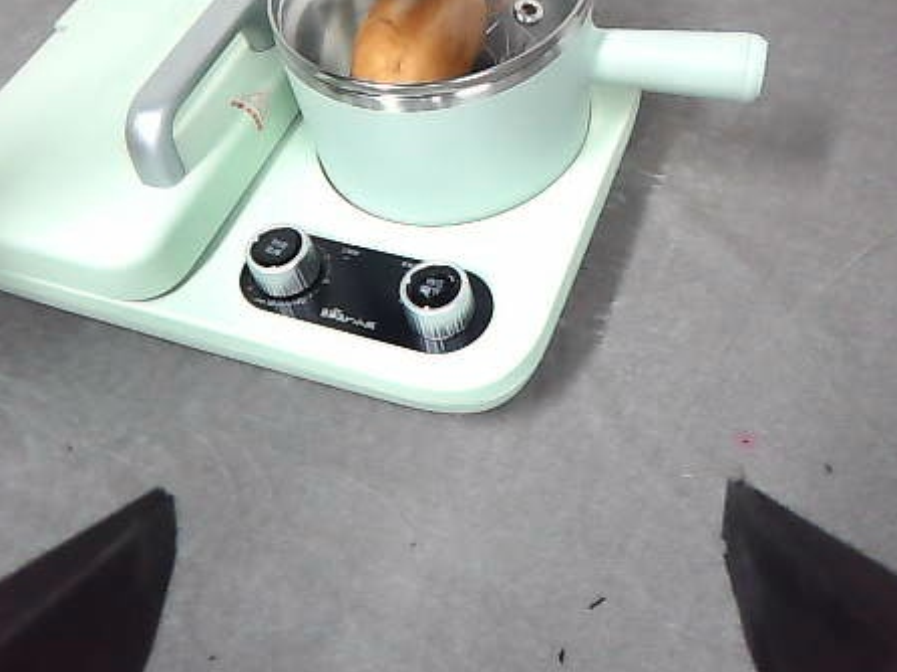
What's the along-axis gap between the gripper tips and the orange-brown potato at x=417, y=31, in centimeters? The orange-brown potato at x=417, y=31: 34.3 centimeters.
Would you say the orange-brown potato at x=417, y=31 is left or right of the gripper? From what I can see, left.
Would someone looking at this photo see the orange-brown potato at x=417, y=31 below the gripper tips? No.
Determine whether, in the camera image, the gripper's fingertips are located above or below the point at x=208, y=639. In the camera image, the gripper's fingertips are above the point at x=208, y=639.
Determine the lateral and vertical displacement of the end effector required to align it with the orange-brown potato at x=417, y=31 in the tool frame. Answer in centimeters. The gripper should go 1.5 centimeters left and 3.5 centimeters up.
